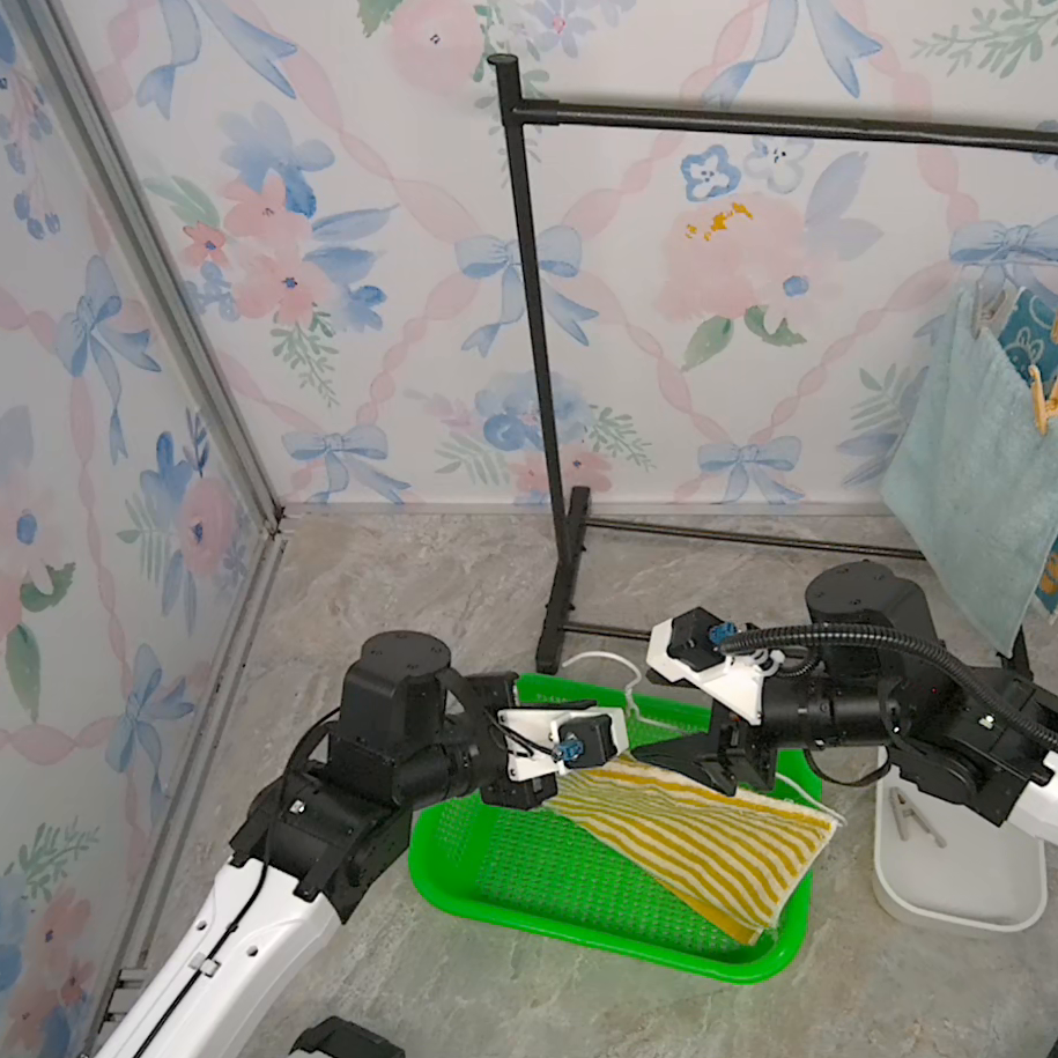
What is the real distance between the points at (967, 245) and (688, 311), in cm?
32.2
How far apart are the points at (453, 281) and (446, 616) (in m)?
0.410
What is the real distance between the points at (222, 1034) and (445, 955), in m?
0.436
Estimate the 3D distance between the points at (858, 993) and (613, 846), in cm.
27.5
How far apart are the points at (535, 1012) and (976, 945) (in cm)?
43.8
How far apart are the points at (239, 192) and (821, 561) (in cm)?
82.3
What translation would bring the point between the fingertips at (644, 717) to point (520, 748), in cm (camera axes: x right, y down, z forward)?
-9.1, 1.7, -4.0
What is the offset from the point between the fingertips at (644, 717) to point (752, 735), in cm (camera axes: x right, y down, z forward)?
7.2, 0.2, -7.7
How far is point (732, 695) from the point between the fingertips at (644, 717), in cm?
11.2
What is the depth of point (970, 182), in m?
0.920
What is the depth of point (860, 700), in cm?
56.6
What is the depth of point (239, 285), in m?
0.998
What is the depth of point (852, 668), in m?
0.540
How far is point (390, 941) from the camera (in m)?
0.862
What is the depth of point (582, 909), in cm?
87.9
